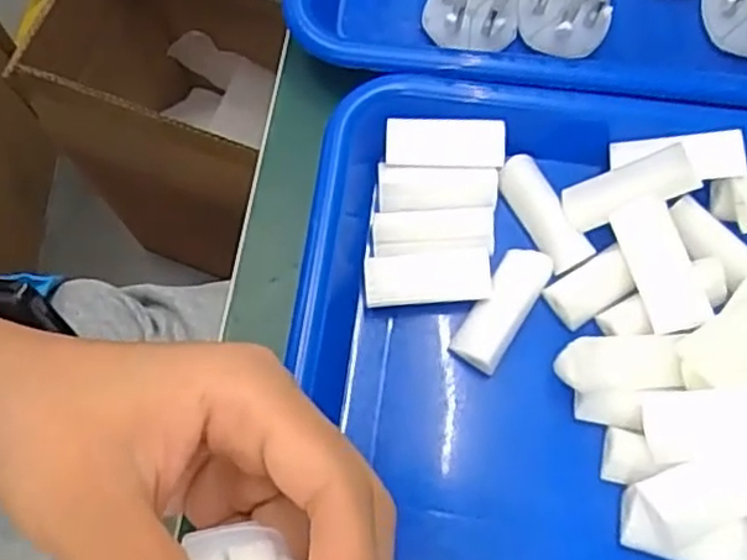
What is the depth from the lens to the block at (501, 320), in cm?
28.2
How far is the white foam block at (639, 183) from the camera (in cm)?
28.3
